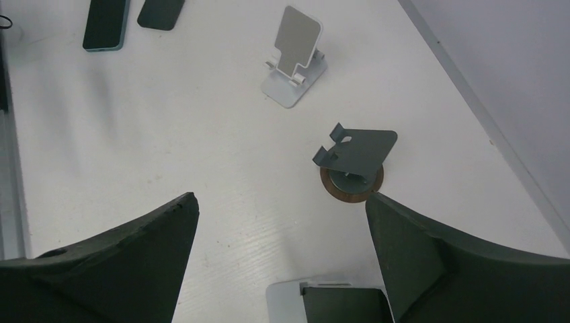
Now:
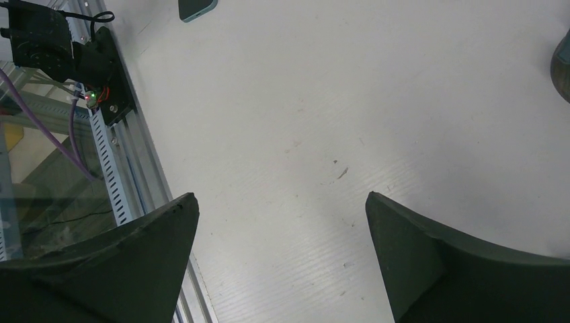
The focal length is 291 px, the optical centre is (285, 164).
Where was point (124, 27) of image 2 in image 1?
[18, 33]
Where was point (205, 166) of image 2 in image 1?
[71, 180]
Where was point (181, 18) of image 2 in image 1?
[84, 47]
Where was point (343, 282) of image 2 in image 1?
hidden
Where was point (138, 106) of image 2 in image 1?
[11, 109]
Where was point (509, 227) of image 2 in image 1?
[282, 257]
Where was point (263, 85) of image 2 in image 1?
[143, 126]
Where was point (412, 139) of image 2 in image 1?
[239, 191]
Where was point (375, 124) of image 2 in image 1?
[218, 175]
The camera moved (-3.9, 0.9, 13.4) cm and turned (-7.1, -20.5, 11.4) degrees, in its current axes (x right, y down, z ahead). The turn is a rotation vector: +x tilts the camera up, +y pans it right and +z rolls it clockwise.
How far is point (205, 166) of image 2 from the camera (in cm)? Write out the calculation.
Same point in image 1: (71, 180)
Lens distortion: small
Corrected for the turn = (71, 180) rotated by (7.1, 20.5, -11.4) degrees = (205, 170)
Shift in y = 170 − 166 = 4 px, too small to triangulate
Estimated depth ≈ 40.7 cm
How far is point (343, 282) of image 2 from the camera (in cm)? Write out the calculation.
Same point in image 1: hidden, so can't triangulate
Estimated depth ≈ 30.9 cm
